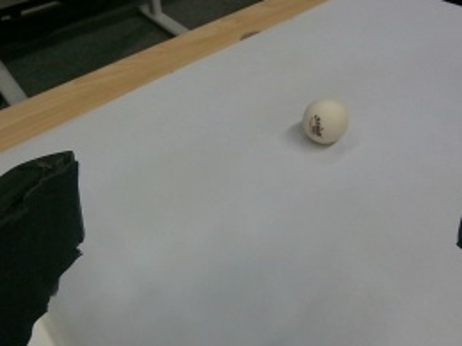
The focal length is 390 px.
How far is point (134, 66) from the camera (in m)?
0.49
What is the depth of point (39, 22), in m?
1.94
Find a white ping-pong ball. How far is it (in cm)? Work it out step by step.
Position in the image: (324, 117)
Edge pixels: (302, 121), (347, 121)
Span in pixels = 347 − 302 = 45 px
Real span ≈ 3.8 cm
Distance from the camera = focal length × real span ÷ span in pixels = 390 × 3.8 ÷ 45 = 32.9 cm
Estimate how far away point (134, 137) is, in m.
0.36
